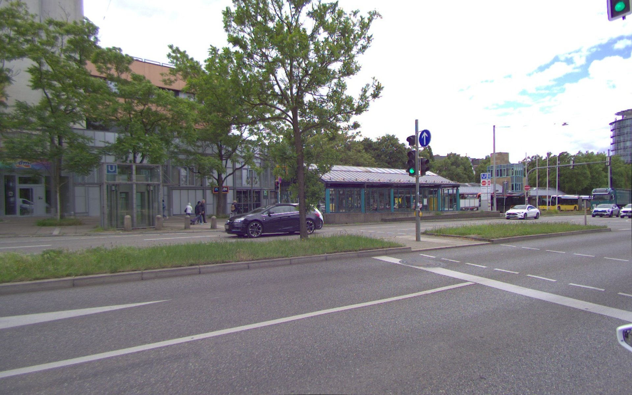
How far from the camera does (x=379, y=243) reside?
9058 mm

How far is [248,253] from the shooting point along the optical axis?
23.8 ft

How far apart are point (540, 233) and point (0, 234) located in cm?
2353

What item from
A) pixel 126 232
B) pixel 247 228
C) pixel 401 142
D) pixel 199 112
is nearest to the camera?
pixel 199 112

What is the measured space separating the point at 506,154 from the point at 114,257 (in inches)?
3058

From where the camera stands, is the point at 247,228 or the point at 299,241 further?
the point at 247,228

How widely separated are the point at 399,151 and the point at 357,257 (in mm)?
65361

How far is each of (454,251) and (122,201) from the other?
18582 millimetres

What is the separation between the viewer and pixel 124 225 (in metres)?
17.0

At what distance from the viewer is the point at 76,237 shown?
13566 mm

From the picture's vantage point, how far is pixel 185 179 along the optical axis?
109 ft

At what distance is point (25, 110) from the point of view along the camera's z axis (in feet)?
60.1

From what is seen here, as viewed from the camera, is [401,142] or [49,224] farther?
[401,142]

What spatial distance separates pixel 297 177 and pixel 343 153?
1080 inches

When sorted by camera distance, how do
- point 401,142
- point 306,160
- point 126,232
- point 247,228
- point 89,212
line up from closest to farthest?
point 306,160
point 247,228
point 126,232
point 89,212
point 401,142

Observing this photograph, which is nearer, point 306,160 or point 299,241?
point 299,241

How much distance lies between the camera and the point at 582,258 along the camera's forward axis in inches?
323

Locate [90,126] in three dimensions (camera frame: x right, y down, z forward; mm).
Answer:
(-23587, -7244, 33445)

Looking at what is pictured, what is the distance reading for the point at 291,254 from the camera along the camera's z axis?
7.69m

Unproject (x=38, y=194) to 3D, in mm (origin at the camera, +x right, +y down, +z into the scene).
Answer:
(-22916, -412, 26510)

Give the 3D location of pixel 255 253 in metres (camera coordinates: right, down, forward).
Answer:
(-1.42, 1.16, 7.30)

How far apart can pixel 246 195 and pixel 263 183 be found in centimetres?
986

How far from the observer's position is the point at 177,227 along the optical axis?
58.5 feet
